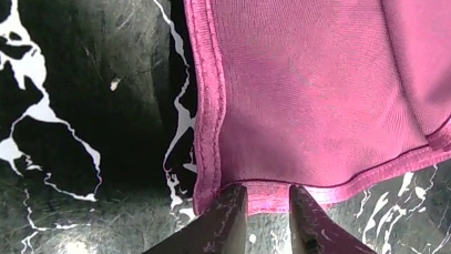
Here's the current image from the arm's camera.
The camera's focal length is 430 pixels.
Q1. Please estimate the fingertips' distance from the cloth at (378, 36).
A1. About 7.1 cm

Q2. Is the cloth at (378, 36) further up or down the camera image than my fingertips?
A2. Up

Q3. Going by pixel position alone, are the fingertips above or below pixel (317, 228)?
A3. Above

